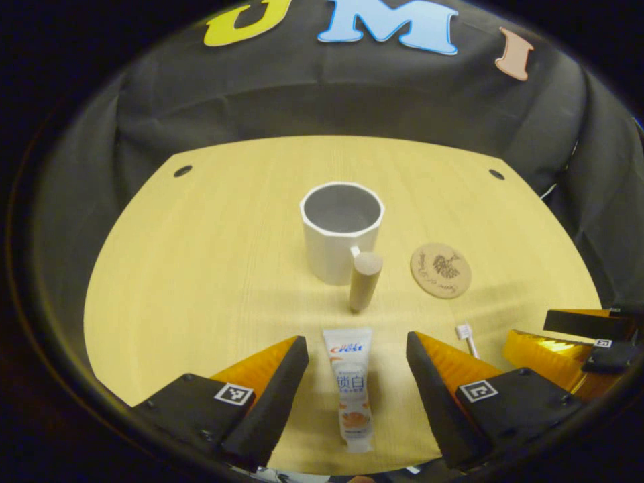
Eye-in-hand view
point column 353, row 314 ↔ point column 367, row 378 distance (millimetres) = 86
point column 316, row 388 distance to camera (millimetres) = 176
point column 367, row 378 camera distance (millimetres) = 180
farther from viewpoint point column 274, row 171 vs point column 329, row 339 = point column 274, row 171
